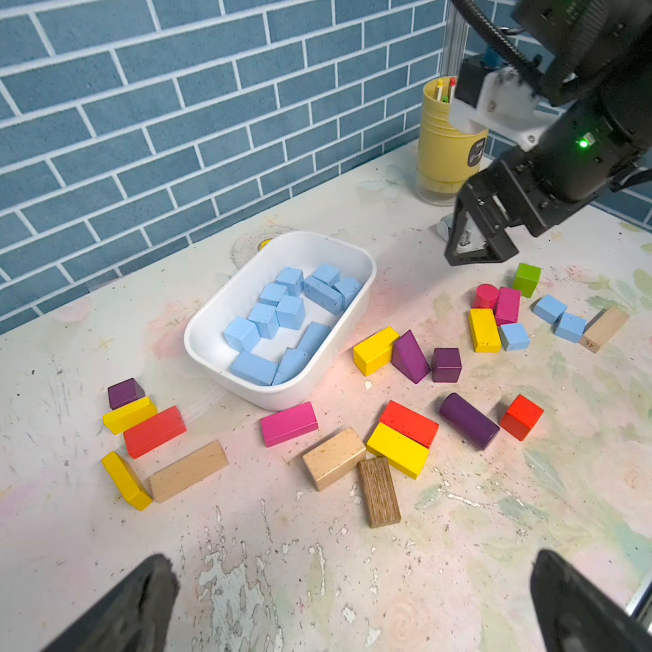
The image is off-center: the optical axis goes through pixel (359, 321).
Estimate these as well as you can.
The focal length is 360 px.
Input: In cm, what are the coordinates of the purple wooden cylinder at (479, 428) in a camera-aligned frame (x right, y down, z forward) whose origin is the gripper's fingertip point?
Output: (13.2, 2.6, 27.8)
